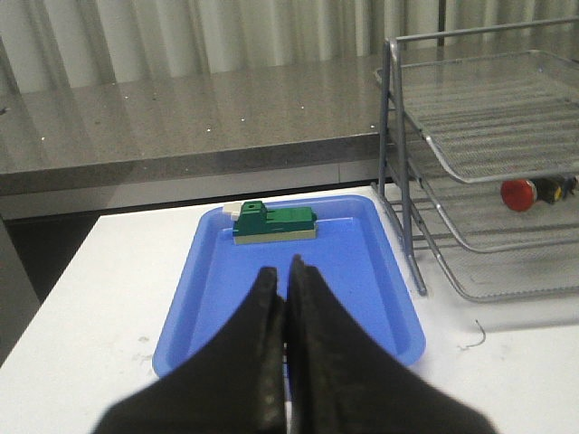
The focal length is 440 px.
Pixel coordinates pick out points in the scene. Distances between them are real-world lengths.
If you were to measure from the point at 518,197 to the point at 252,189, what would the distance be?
0.427 meters

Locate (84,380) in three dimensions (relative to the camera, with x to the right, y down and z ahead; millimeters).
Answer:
(-206, 184, 449)

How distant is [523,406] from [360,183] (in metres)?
0.445

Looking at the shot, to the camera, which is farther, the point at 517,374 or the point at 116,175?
the point at 116,175

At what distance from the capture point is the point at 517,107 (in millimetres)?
574

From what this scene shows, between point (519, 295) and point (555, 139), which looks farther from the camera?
point (555, 139)

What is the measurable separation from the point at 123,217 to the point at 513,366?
1.980 feet

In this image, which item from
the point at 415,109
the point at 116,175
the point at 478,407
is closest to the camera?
the point at 478,407

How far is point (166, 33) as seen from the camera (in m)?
1.196

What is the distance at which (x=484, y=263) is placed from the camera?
0.540m

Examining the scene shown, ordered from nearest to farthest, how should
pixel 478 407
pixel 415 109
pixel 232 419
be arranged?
pixel 232 419 < pixel 478 407 < pixel 415 109

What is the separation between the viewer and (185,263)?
2.013 ft

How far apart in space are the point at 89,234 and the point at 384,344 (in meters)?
0.497

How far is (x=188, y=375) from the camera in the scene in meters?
0.068

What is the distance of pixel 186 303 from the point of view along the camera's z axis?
0.502 metres

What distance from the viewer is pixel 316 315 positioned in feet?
0.297

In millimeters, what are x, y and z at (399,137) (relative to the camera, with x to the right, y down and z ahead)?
(127, -69, 518)

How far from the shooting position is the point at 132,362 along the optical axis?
0.465 m

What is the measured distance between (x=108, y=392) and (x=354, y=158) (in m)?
0.491

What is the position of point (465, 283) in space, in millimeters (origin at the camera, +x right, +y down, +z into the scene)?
(202, 100, 514)

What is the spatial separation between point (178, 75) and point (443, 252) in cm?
95.7

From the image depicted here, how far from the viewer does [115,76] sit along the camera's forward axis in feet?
4.171
